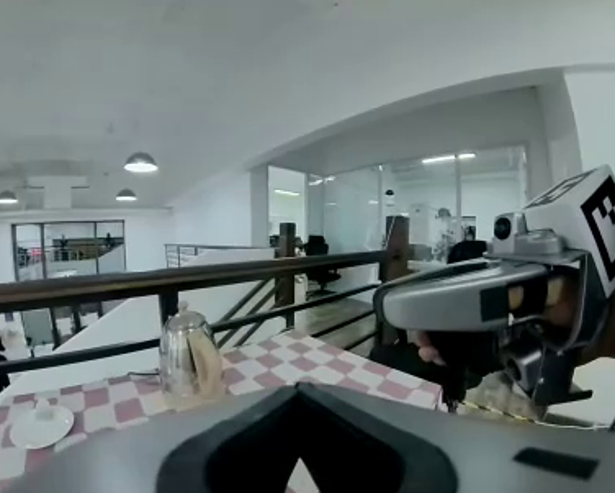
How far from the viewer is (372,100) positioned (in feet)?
6.186

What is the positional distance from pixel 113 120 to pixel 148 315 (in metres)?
3.659

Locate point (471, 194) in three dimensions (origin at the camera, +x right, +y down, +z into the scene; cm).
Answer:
(249.1, -81.3, 338.4)

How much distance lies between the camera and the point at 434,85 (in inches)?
60.45

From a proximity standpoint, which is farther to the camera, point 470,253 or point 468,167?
point 468,167

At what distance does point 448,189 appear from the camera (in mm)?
3253

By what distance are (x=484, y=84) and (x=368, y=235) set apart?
3.026 metres

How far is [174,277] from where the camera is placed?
0.712m

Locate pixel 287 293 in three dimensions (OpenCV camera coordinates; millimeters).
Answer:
(-242, 569, 2894)

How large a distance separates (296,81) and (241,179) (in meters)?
1.840

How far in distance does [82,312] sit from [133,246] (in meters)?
2.476

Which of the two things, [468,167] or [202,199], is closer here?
[468,167]

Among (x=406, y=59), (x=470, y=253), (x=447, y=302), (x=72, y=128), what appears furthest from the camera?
(x=72, y=128)

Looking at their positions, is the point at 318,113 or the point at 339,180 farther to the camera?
the point at 339,180

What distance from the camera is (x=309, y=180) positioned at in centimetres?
462.5

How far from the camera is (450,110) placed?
2029mm

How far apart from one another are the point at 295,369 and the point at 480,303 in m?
0.653

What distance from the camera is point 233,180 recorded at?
12.980 ft

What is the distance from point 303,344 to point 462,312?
2.592 ft

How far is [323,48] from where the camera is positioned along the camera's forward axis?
2.061 metres

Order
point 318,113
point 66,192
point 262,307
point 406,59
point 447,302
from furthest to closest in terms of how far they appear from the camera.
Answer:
point 66,192 → point 262,307 → point 318,113 → point 406,59 → point 447,302

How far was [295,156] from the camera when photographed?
3.579m

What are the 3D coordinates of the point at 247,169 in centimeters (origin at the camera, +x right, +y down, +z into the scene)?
(-89.6, -118.2, 361.3)
